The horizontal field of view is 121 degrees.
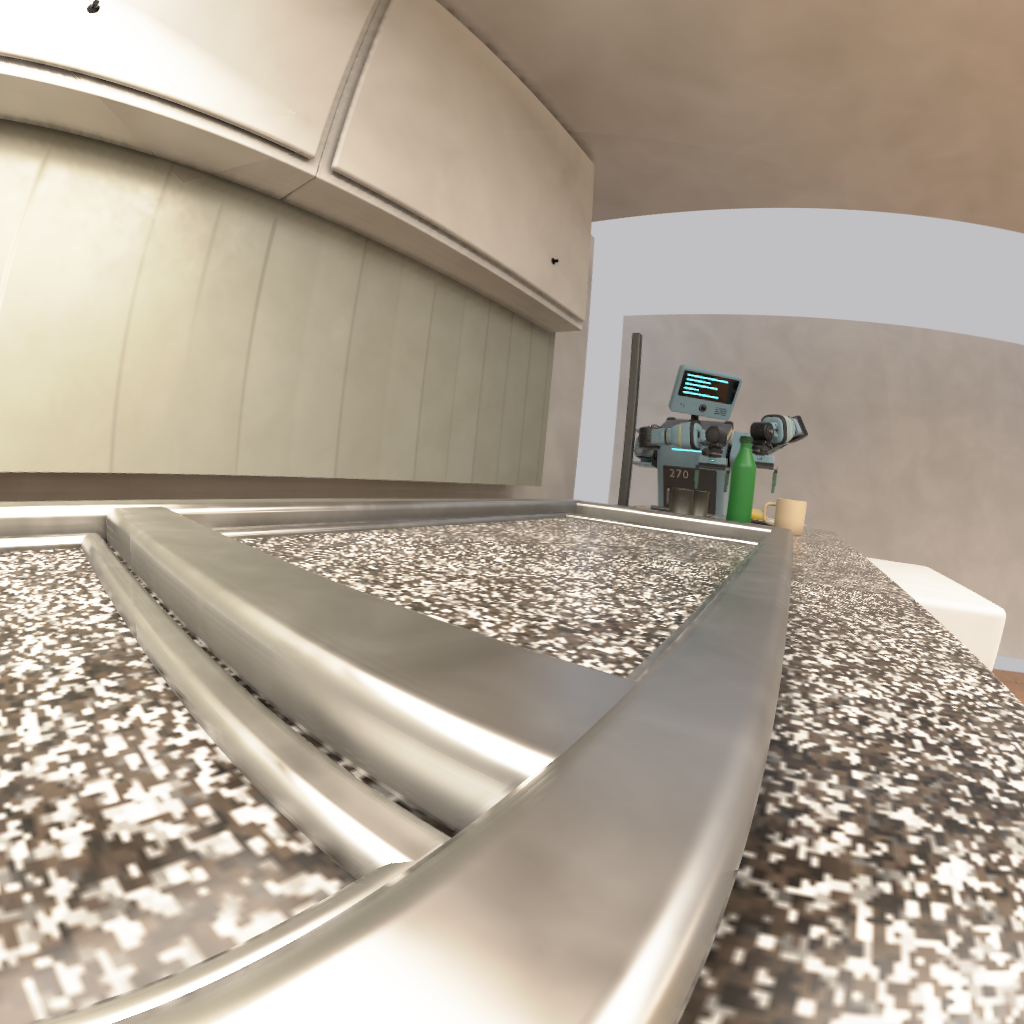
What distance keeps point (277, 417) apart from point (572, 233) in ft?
4.610

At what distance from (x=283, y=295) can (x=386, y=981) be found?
1259 millimetres

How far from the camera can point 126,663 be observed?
0.509 feet

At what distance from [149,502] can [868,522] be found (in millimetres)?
4190

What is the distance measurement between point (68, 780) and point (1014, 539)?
4.696 metres

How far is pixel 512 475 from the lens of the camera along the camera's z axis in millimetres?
1959

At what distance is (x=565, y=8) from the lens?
3.169 ft

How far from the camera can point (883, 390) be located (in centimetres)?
300.5

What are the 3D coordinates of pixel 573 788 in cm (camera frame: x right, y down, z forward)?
(1.2, 5.3, 8.2)

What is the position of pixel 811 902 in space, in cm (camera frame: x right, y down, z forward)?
(7.3, 9.5, 7.5)

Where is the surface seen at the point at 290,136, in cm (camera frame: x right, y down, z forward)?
(-47.0, -79.6, 74.0)

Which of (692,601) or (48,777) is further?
(692,601)

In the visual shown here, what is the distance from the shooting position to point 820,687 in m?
0.207

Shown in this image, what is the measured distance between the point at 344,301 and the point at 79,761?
1.293 metres

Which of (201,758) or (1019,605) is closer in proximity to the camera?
(201,758)

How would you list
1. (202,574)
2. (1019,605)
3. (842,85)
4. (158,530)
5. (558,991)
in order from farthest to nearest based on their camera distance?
1. (1019,605)
2. (842,85)
3. (158,530)
4. (202,574)
5. (558,991)

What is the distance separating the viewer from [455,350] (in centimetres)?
157.0

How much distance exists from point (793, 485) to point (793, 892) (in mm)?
4057

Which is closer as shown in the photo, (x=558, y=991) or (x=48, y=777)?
(x=558, y=991)

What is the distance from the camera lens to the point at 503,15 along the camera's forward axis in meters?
1.020

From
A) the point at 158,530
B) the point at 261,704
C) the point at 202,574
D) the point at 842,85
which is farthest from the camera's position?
the point at 842,85

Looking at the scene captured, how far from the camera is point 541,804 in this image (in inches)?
3.02

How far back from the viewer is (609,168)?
1.955m
